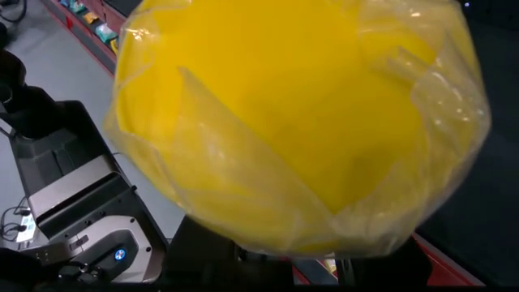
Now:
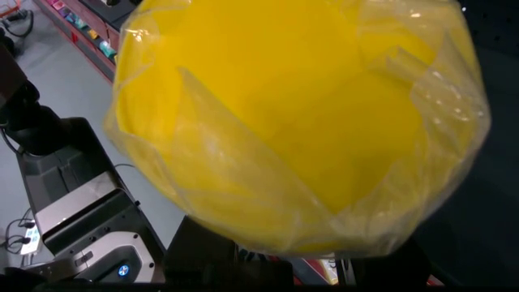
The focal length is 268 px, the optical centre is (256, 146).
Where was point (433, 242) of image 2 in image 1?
[442, 223]
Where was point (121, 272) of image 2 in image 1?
[117, 256]
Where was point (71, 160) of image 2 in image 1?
[66, 143]
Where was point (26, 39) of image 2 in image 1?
[19, 24]
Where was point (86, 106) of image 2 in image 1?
[82, 92]
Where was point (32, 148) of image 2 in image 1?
[24, 131]
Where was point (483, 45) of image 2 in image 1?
[495, 24]
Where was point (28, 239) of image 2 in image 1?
[24, 227]
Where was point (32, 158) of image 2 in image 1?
[25, 141]
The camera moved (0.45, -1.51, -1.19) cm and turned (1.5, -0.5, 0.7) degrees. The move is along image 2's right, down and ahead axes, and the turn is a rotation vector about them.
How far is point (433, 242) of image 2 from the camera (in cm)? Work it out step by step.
Match in image 1: (442, 223)
Lens distortion: small
With the camera's turn undone = (442, 223) rotated by (-1.5, 0.5, -0.7) degrees = (448, 229)
Parallax in x = 448 - 433 = 15 px
Pixels from centre = 448 - 256 = 192 px
Depth = (focal length * move right - pixels from centre * move ahead) / parallax = (268 * 0.45 - 192 * (-1.19)) / 15 = (120.6 - (-228.48)) / 15 = 349.08 / 15 = 23.3 cm
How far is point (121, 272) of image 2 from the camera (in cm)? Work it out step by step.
Match in image 1: (117, 256)
Lens distortion: small
With the camera's turn undone = (117, 256) rotated by (-1.5, 0.5, -0.7) degrees = (120, 265)
Parallax in y = 265 - 272 = -7 px, too small to triangulate
Depth by eye ~ 43.7 cm
